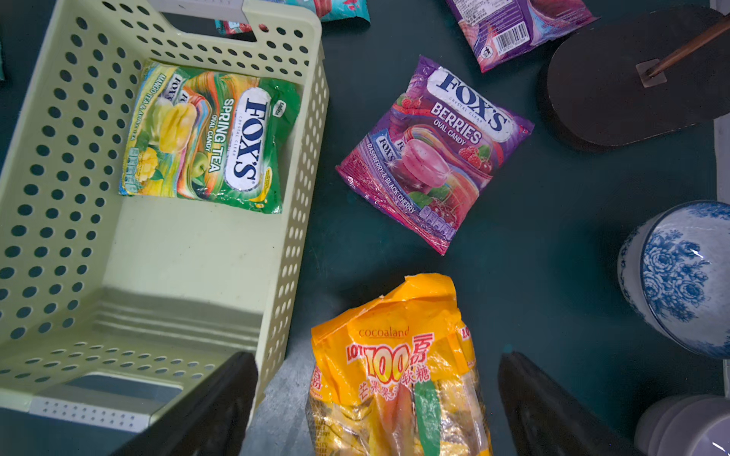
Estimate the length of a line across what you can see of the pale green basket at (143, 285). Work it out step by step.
True size ≈ 30.1 cm
Edge pixels: (115, 427), (182, 32)
Size in the image = √((182 − 115)² + (427 − 32)²) = 401 px
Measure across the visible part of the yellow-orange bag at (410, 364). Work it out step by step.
True size ≈ 12.6 cm
Edge pixels: (316, 364), (475, 364)
Size in the image = 475 − 316 = 159 px
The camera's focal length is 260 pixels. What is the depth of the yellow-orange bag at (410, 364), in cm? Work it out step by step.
Distance = focal length × true size ÷ size in the image = 260 × 12.6 ÷ 159 = 20.6 cm
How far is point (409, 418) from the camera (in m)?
0.201
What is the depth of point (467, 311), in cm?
26.1
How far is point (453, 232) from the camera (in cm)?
25.8
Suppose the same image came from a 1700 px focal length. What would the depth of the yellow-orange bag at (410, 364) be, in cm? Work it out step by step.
Distance = focal length × true size ÷ size in the image = 1700 × 12.6 ÷ 159 = 134.7 cm
